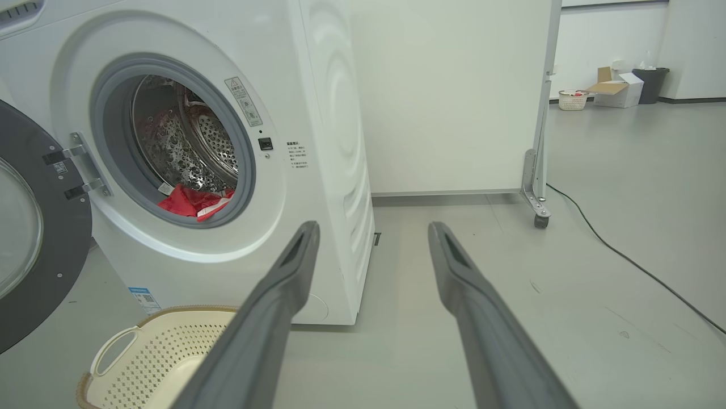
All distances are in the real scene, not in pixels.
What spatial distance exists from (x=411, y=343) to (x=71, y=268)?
68.5cm

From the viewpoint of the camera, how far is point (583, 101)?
2363 millimetres

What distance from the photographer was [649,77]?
2.218 metres

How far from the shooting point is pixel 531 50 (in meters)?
0.818

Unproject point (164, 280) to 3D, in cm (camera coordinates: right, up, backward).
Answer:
(-45.6, -17.7, -63.5)

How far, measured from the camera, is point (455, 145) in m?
1.001

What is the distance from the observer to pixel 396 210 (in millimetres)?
1147

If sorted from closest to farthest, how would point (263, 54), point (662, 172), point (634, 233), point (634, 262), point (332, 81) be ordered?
point (263, 54), point (332, 81), point (634, 262), point (634, 233), point (662, 172)

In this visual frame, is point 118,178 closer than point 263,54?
No

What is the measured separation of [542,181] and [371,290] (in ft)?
2.558

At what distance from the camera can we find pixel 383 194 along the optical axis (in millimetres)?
1140

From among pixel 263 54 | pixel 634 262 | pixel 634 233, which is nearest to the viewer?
pixel 263 54

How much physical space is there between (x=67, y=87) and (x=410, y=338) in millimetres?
812

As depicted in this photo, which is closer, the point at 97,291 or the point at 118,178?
the point at 118,178

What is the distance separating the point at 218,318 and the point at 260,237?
19.7cm

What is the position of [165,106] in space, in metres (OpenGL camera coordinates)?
(-0.399, 0.199, -0.559)

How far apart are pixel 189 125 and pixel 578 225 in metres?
1.166

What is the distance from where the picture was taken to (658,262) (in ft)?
2.347

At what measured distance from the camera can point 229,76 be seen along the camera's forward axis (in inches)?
16.32

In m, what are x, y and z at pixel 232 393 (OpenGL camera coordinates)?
(-0.024, -0.035, -0.050)

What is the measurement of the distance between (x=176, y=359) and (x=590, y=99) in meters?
3.369

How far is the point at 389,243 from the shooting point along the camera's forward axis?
0.945m
